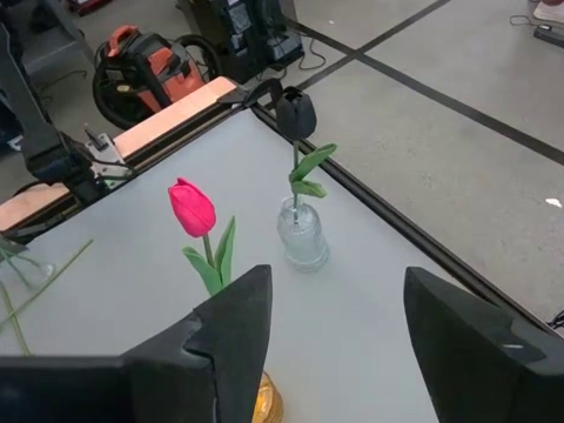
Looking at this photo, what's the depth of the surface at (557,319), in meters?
1.151 m
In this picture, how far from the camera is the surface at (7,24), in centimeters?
69.1 cm
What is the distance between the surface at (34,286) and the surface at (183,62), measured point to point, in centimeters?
155.7 cm
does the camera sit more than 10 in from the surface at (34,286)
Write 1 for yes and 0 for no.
1
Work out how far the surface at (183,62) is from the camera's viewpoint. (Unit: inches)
77.0 in
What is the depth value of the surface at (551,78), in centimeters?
187.9 cm
